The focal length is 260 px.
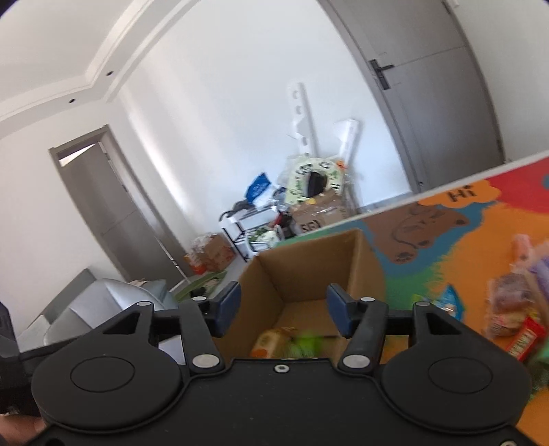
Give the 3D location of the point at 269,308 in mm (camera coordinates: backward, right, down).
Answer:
(-345, -18, 114)

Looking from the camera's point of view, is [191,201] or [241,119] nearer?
[241,119]

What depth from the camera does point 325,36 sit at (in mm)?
1411

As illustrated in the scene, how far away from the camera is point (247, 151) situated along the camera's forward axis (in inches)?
81.46

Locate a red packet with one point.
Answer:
(525, 338)

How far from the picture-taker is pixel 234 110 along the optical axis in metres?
1.912

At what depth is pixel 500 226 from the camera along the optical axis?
10.68 inches

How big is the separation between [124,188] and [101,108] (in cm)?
100.0

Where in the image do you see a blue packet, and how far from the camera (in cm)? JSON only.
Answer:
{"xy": [451, 302], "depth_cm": 21.4}

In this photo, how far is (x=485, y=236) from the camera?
27.9 centimetres

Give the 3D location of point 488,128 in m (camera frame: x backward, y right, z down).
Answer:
(-1.318, 1.510, -0.719)

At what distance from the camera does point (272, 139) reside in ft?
6.387

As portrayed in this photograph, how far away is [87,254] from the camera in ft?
5.992

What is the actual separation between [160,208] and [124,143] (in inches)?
33.42

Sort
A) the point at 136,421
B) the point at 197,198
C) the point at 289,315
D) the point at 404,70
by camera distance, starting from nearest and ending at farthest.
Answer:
the point at 136,421
the point at 289,315
the point at 404,70
the point at 197,198

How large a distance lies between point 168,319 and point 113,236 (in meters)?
2.726

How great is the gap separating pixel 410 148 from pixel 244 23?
157.6cm

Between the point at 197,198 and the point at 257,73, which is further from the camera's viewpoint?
the point at 197,198

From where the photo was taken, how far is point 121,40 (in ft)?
4.869

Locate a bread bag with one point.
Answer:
(511, 302)
